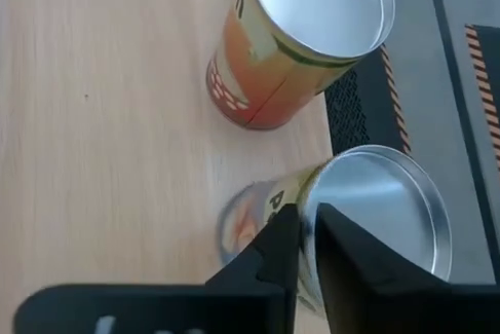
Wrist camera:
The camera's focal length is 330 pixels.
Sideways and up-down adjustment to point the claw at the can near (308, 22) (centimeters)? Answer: right 0 and up 6
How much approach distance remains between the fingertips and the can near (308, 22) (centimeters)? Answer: 4
